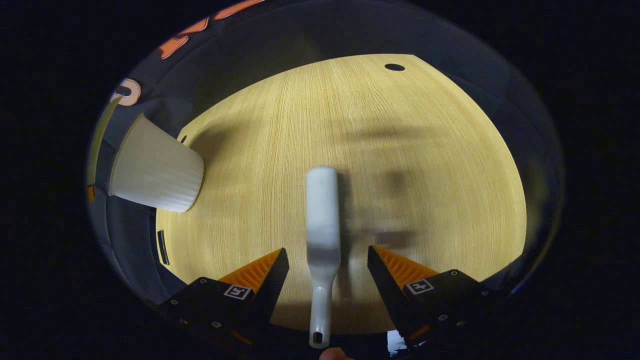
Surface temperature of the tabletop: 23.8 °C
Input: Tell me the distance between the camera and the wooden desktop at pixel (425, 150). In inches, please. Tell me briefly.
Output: Roughly 8.7 in.
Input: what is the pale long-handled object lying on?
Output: It's lying on the light wood-grain tabletop.
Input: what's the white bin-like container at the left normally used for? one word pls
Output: Trash
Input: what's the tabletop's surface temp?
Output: The tabletop's surface temperature is 23.8 °C.
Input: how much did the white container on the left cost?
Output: Can't tell from the photo.
